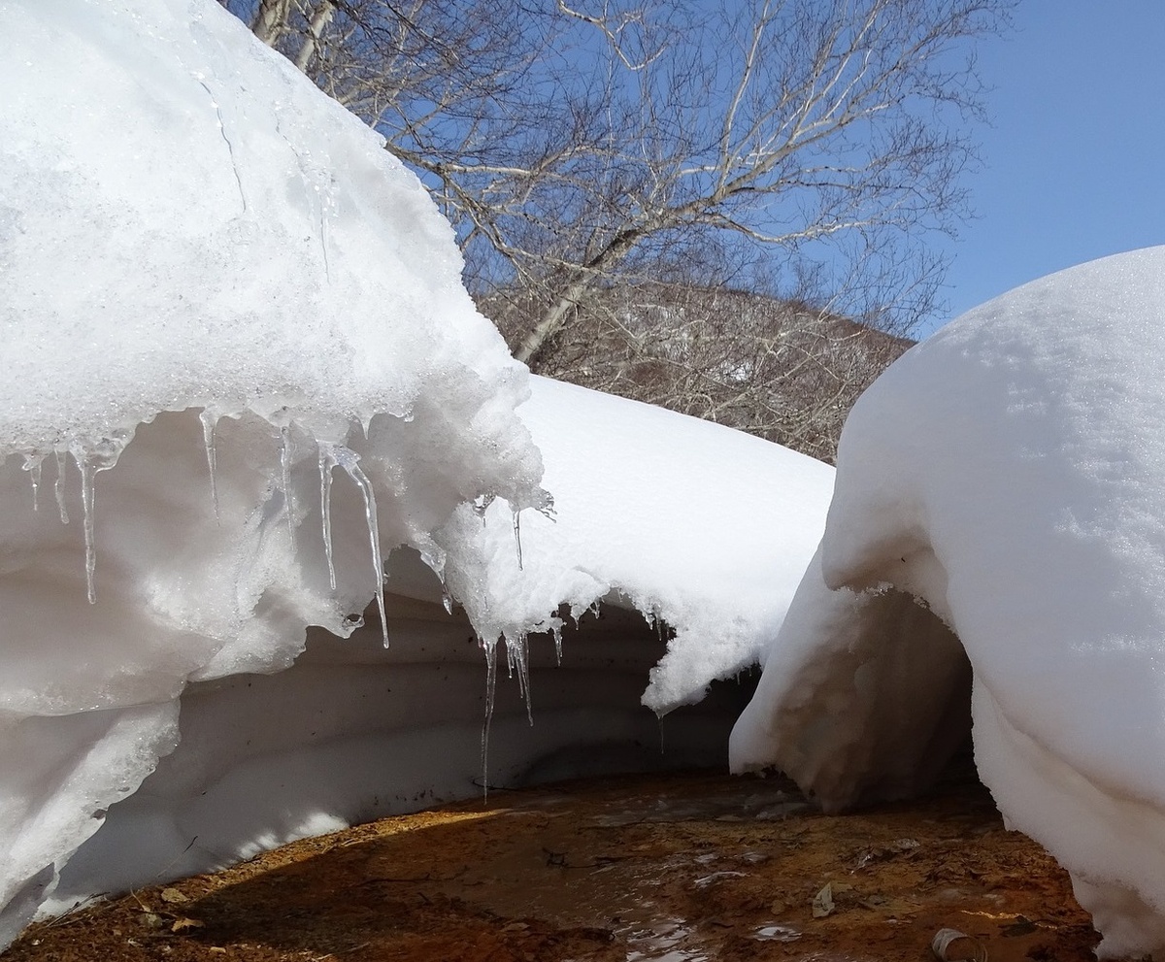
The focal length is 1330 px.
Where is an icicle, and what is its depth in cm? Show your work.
Position in the image: (371, 518)
Endpoints: (348, 448), (386, 646)
Apparent size = √((386 - 348)² + (646 - 448)²) = 202 px
Real size ≈ 27.0 cm
Distance = focal length × real size / apparent size = 1330 × 27.0 / 202 = 177.8 cm
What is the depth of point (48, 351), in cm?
153.9
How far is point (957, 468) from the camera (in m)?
1.714
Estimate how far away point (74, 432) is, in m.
1.539
